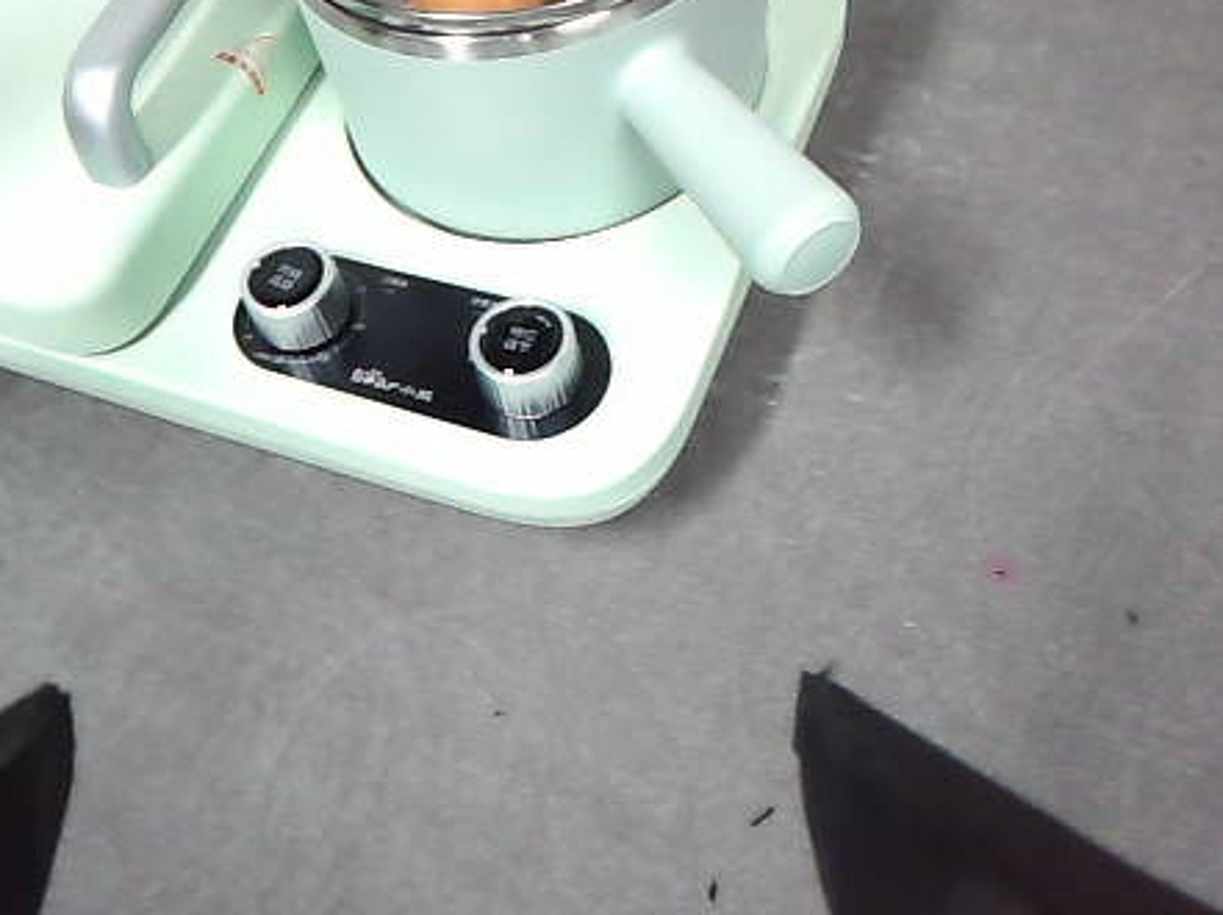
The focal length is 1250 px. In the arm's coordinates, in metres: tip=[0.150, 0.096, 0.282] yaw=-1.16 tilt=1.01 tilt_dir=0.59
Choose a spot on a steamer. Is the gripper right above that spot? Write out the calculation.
Steamer: at (536, 106)
Spot straight below the gripper: below the picture
Offset right in the picture ≈ -0.006 m
Offset up in the picture ≈ 0.241 m
Picture right, in the arm's axes = (cos(yaw), sin(yaw)) = (cos(-1.16), sin(-1.16)) = (0.399, -0.917)
Picture up, in the arm's axes = (-sin(yaw), cos(yaw)) = (0.917, 0.399)
Move = offset right * picture right + offset up * picture up = -0.006 * (0.399, -0.917) + 0.241 * (0.917, 0.399) = (0.219, 0.102) m
New position = tip + move = (0.150, 0.096) + (0.219, 0.102) = (0.369, 0.198) m
Length of the move = sqrt(0.219^2 + 0.102^2) = 0.242 m
Lined up (within 0.02 m)? 0.242 >= 0.02, so no
